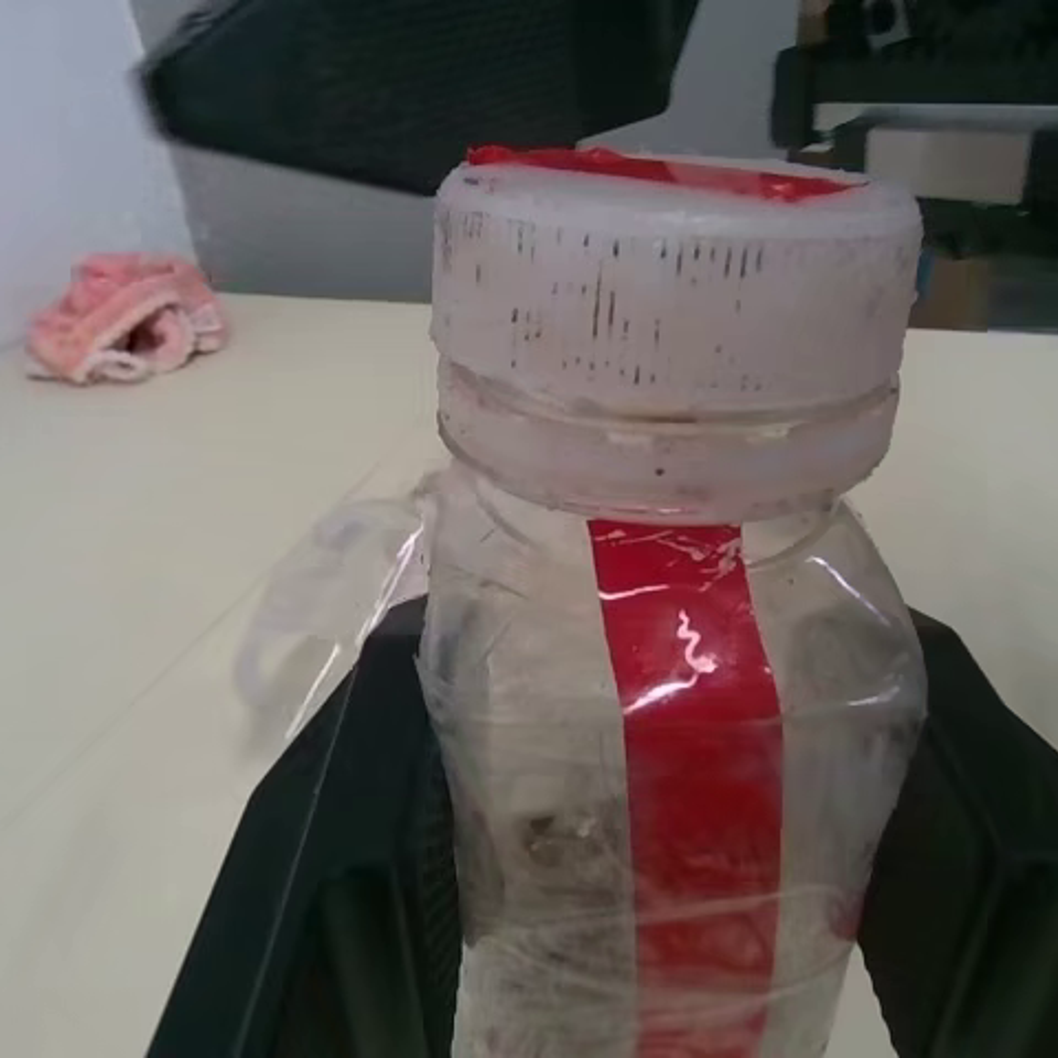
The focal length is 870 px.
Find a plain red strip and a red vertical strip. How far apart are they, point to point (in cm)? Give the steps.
Plain red strip: pixel (596, 159), depth ≈ 6.5 cm
Red vertical strip: pixel (699, 699), depth ≈ 5.9 cm
Offset in the image plane ≈ 4.0 cm
Depth offset = 6.5 - 5.9 = 0.6 cm
Distance = √(offset in the image plane² + depth offset²) = √(4.0² + 0.6²) = 4.0 cm
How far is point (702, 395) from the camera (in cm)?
5.7
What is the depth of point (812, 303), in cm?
5.6
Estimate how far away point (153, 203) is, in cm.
78.5
